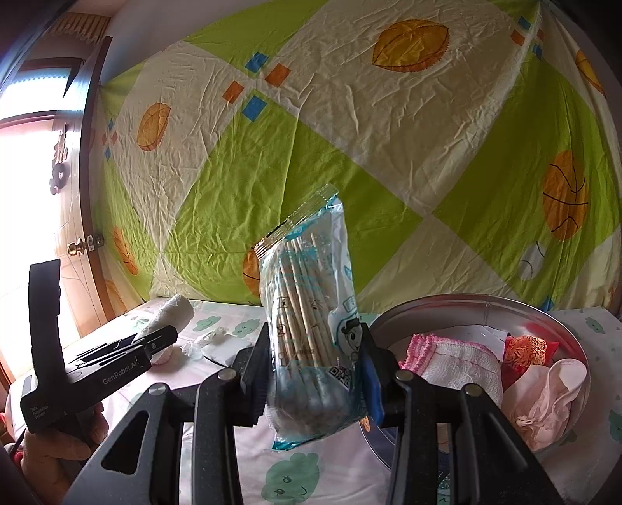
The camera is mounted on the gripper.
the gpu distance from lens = gpu not found
